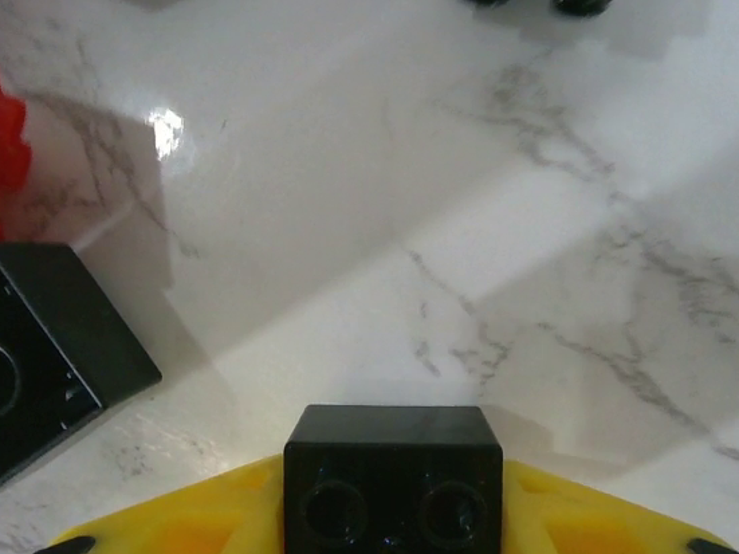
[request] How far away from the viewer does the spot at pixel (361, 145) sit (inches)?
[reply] around 3.9 inches
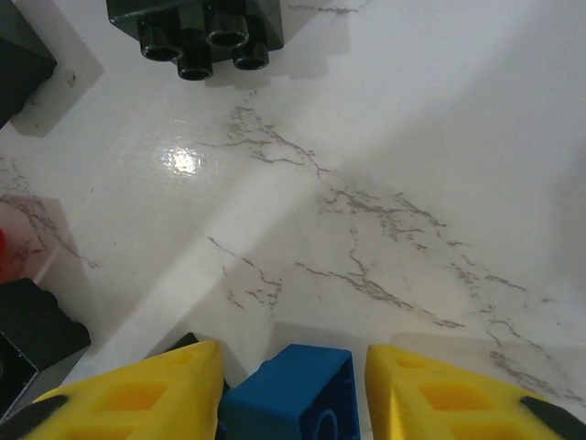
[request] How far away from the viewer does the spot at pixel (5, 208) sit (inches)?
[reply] around 4.9 inches
